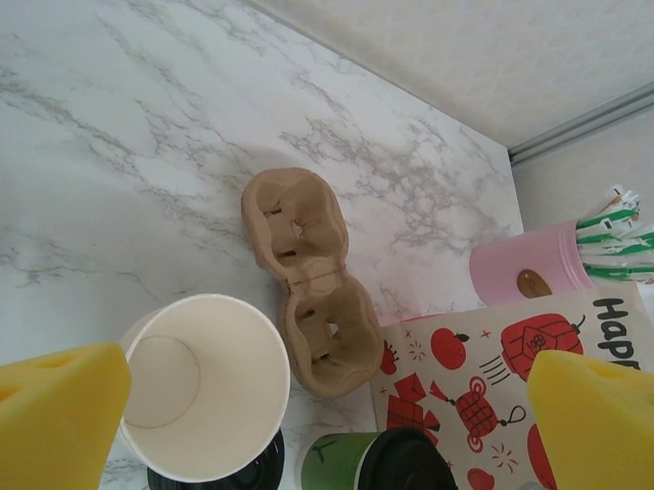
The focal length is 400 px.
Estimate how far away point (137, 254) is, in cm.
32.8
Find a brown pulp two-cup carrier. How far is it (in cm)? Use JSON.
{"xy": [328, 327], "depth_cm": 41.1}
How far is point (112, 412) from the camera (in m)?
0.089
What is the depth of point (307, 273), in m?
0.363
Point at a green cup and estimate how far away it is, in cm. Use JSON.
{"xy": [395, 458], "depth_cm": 28.5}
